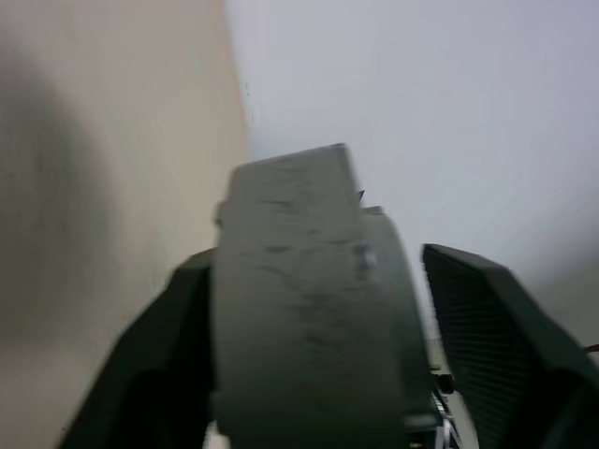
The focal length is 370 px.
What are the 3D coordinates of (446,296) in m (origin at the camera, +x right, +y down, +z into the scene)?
(0.035, 0.017, 0.088)

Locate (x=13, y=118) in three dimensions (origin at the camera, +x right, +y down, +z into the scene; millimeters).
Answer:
(-100, -38, 124)

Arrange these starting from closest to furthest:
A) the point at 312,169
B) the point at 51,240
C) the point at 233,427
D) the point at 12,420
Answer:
the point at 233,427, the point at 312,169, the point at 12,420, the point at 51,240

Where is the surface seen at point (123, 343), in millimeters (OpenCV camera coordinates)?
(-32, 21, 65)

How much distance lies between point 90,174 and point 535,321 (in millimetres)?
180

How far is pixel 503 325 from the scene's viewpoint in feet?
0.218

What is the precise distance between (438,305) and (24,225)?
0.450ft

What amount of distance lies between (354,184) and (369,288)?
2.5 centimetres

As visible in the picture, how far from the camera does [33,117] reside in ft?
0.440

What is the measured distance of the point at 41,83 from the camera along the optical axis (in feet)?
0.462

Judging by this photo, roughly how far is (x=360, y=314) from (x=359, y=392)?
1.3cm

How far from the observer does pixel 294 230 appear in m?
0.072

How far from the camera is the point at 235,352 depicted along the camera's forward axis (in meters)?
0.066

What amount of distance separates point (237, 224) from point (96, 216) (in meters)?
0.125

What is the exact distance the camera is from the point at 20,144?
0.127 metres

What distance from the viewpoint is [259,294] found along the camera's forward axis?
68 millimetres

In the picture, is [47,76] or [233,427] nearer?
[233,427]

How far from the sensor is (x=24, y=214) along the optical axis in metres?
0.126

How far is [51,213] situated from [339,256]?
12.7 centimetres

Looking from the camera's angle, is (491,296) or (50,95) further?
(50,95)

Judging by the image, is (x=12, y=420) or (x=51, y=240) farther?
(x=51, y=240)

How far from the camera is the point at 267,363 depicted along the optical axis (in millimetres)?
64

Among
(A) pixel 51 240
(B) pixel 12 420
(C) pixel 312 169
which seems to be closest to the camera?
(C) pixel 312 169
